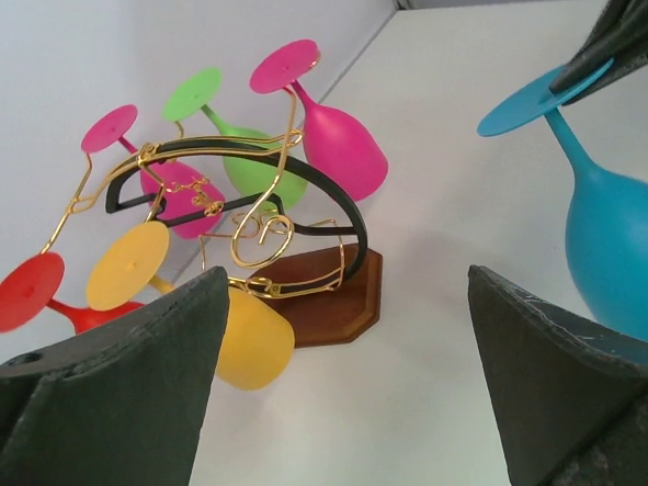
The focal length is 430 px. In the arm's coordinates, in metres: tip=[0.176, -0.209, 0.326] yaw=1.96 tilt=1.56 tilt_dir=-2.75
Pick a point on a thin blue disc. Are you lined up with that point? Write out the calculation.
Thin blue disc: pixel (534, 99)
Where the gripper would land if lowered vertically: (512, 450)
Offset right in the picture ≈ 0.087 m
Offset up in the picture ≈ 0.119 m
Picture right, in the arm's axes = (cos(yaw), sin(yaw)) = (cos(1.96), sin(1.96)) = (-0.379, 0.925)
Picture up, in the arm's axes = (-sin(yaw), cos(yaw)) = (-0.925, -0.379)
Move = offset right × picture right + offset up × picture up = 0.087 × (-0.379, 0.925) + 0.119 × (-0.925, -0.379) = (-0.143, 0.035) m
Goal = tip + move = (0.176, -0.209) + (-0.143, 0.035) = (0.033, -0.174) m
Length of the move = √((-0.143)² + 0.035²) = 0.147 m
Lined up (within 0.02 m)? 0.147 ≥ 0.02, so no
